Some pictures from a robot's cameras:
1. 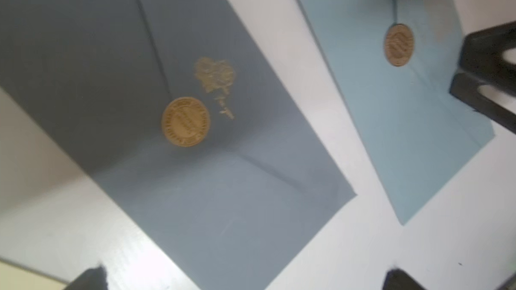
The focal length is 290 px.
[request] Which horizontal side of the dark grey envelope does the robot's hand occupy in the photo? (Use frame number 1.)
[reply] right
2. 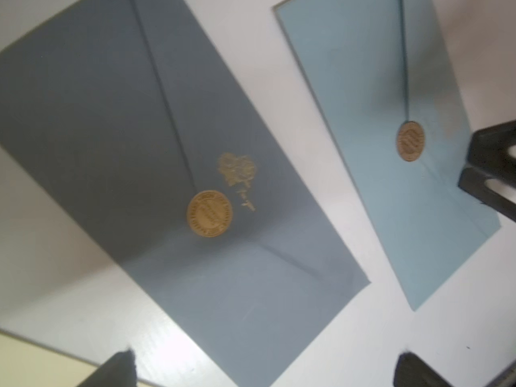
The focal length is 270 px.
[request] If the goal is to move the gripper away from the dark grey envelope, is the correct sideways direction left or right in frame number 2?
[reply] right
